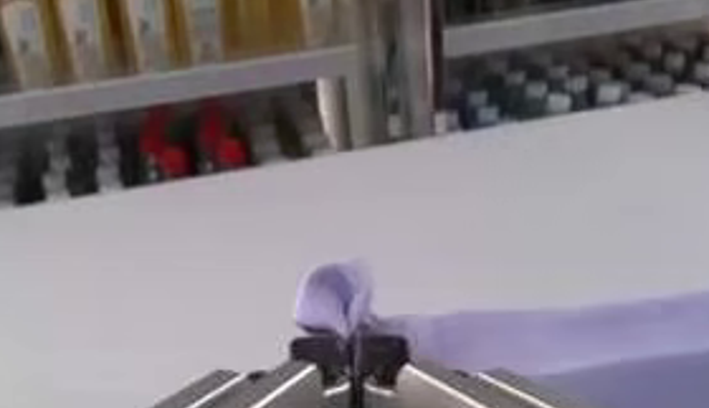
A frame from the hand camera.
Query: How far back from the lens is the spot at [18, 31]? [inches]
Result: 38.1 inches
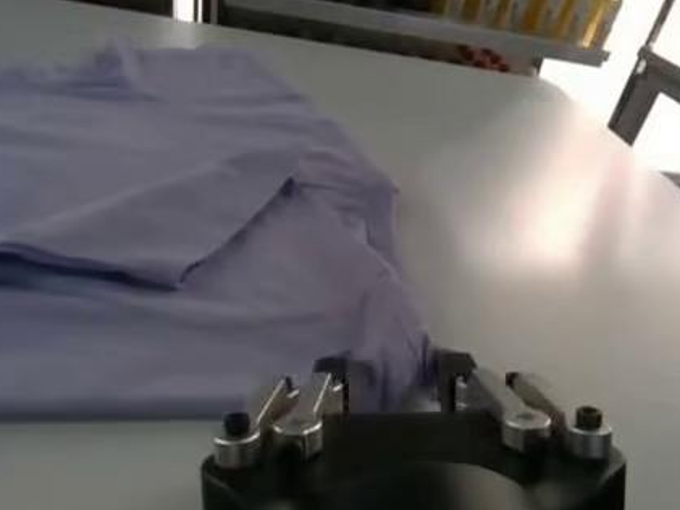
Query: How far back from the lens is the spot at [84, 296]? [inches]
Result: 9.5 inches
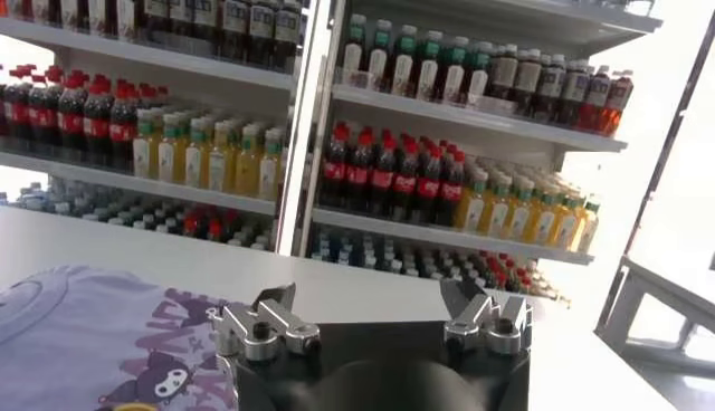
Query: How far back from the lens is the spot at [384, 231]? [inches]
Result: 42.8 inches
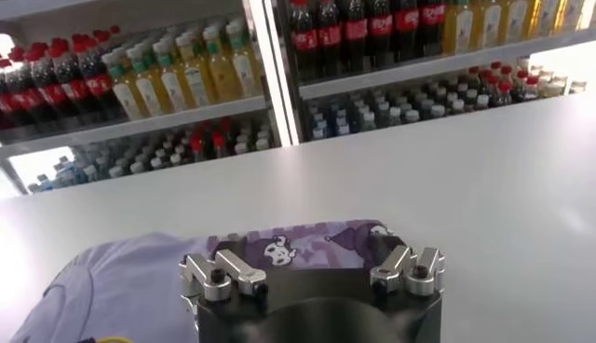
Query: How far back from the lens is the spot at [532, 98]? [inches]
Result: 35.6 inches
